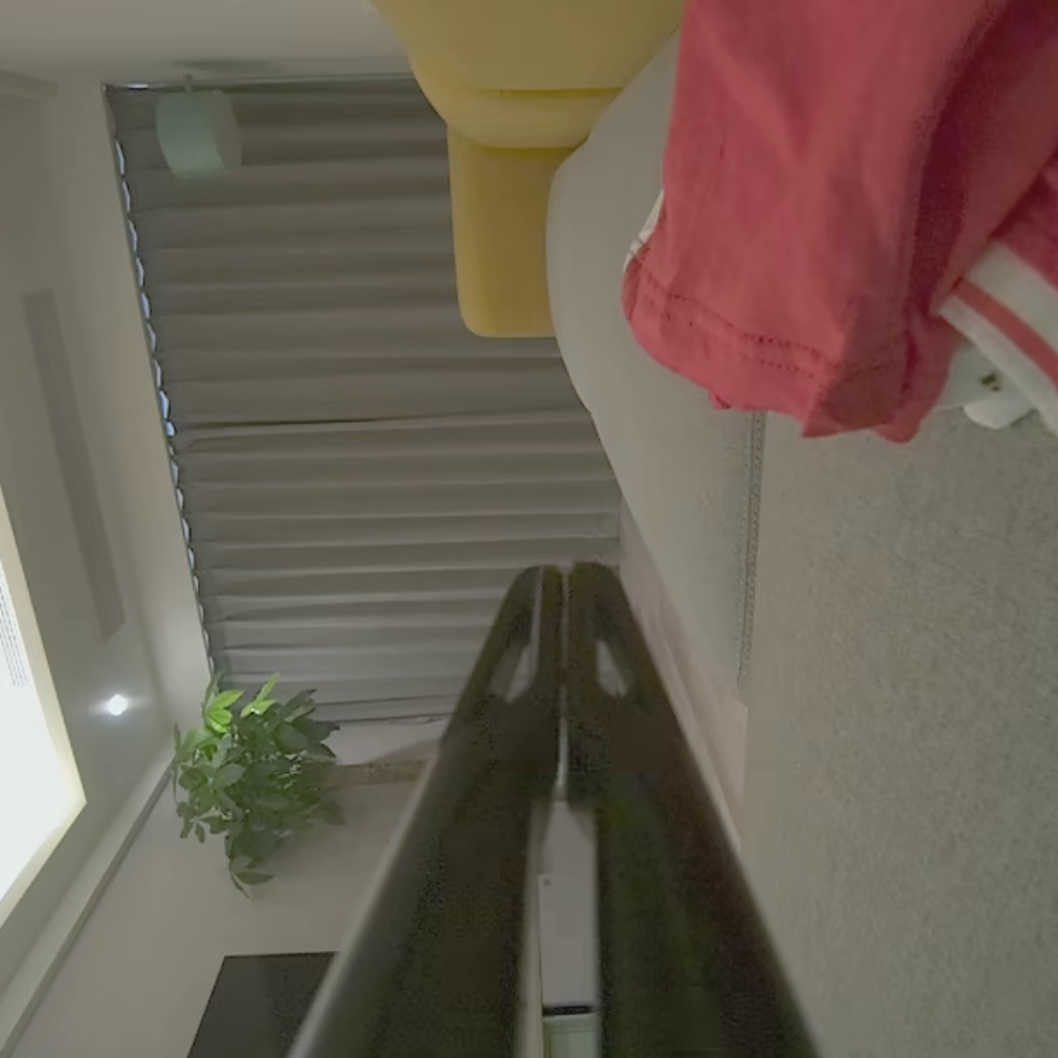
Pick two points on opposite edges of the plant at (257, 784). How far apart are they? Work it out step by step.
True size ≈ 59.5 cm
Edge pixels: (175, 794), (324, 777)
Apparent size = sqrt((324 - 175)^2 + (794 - 777)^2) = 150 px
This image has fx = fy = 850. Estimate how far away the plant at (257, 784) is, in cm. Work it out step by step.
Depth = focal length * true size / apparent size = 850 * 59.5 / 150 = 337.2 cm
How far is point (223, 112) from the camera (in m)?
3.047
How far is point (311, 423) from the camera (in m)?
3.811
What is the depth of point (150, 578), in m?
3.869
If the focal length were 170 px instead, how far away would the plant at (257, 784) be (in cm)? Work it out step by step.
Depth = focal length * true size / apparent size = 170 * 59.5 / 150 = 67.4 cm
